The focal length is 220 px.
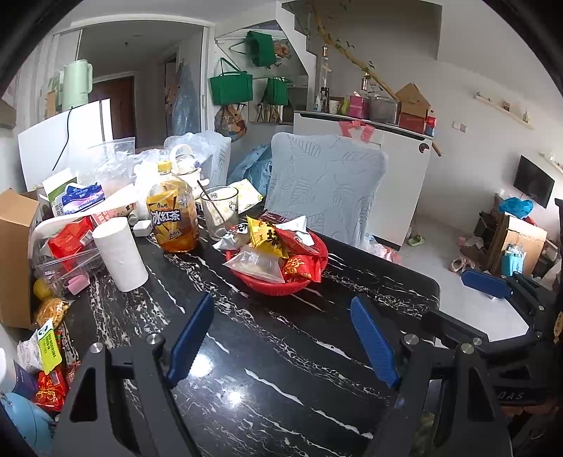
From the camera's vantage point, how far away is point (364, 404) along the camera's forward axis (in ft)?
0.662

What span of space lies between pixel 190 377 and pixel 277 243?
236 millimetres

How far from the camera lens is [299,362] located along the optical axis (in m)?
0.260

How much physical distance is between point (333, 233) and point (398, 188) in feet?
3.629

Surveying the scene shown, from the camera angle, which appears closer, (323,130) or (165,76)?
(323,130)

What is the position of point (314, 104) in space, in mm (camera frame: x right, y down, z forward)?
(294, -1170, 1627)

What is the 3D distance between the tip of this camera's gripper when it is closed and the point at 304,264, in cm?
17.6

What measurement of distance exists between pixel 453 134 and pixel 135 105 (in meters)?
4.610

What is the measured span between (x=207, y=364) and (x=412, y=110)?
1.685m

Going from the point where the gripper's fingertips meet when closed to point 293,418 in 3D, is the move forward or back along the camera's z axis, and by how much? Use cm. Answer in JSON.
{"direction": "forward", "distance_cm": 6.1}

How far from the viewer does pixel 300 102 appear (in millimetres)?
2538

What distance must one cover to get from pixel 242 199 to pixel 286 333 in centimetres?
40.1

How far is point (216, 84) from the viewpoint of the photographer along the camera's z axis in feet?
5.024

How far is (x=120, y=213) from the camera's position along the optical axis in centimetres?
48.6

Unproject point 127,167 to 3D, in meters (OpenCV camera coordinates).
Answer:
(-0.496, -0.228, 0.543)

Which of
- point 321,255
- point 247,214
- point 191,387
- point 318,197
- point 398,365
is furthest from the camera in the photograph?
point 318,197

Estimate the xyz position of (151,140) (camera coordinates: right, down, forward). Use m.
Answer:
(-2.004, -1.506, 2.664)

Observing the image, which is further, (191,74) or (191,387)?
(191,74)

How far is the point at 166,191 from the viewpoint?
14.45 inches

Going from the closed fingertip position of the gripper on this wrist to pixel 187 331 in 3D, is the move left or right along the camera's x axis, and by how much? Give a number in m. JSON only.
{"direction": "left", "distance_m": 0.039}

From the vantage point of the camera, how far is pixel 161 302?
329 millimetres

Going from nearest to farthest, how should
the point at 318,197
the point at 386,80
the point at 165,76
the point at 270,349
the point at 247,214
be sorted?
the point at 270,349
the point at 247,214
the point at 318,197
the point at 386,80
the point at 165,76

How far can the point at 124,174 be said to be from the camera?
0.538 metres

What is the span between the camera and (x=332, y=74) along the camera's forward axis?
5.617 feet

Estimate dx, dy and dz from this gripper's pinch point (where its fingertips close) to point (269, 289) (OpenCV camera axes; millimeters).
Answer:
(-16, 41, 184)

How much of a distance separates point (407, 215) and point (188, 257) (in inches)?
65.18
